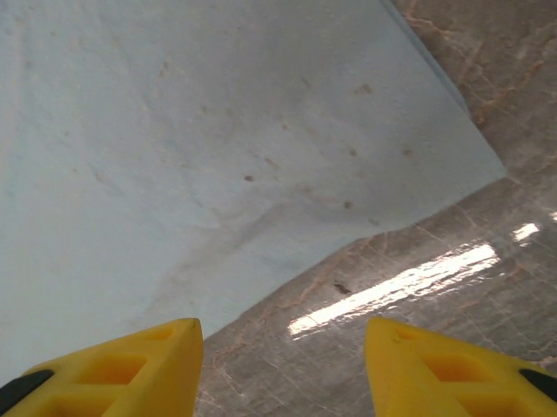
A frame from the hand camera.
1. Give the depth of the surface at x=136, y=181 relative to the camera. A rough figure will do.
0.17 m
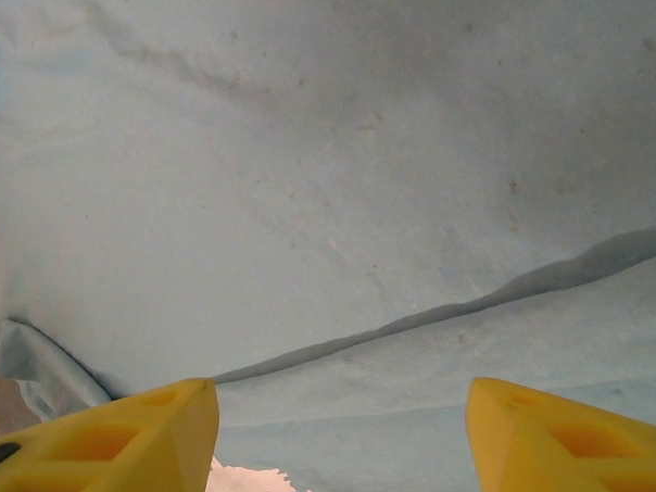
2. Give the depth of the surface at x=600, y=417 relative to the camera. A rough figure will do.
0.07 m
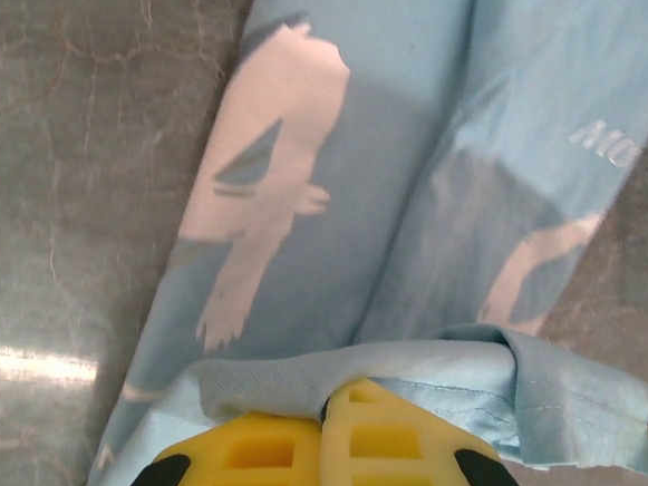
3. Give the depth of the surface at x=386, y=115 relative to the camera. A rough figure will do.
0.18 m
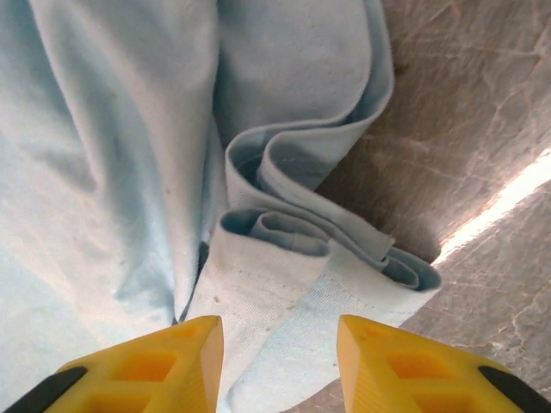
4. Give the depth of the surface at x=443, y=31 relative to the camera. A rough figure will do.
0.08 m
